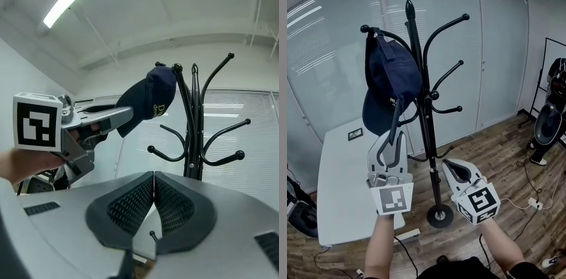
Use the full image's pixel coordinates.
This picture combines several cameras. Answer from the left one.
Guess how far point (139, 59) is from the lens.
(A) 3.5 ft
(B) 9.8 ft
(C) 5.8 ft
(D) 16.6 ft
C
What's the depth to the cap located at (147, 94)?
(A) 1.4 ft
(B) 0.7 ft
B
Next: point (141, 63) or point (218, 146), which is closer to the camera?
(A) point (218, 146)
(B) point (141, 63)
A
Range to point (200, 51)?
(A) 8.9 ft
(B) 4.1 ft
B
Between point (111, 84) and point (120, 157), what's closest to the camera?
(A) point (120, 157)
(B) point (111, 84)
A
